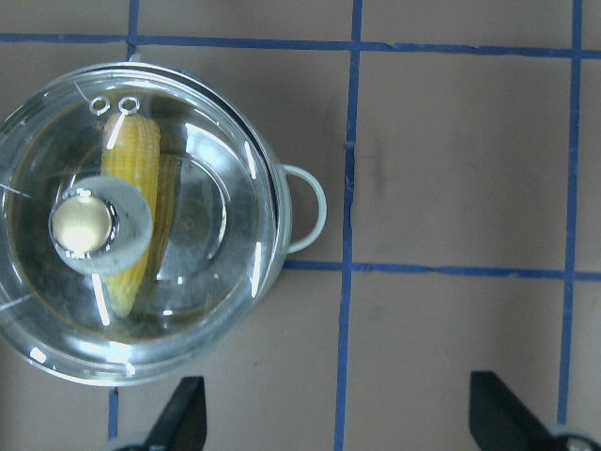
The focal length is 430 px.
Measure the width of the beige knob seen at <82, 220> from the image. (Unit: mm) 39 millimeters
camera to the yellow corn seen at <130, 160> distance pls
(Unit: mm) 371 millimeters
Estimate, in the real 3D scene, the distance from the beige knob seen at <82, 220> to the yellow corn seen at <130, 160>. (Unit: mm) 111 millimeters
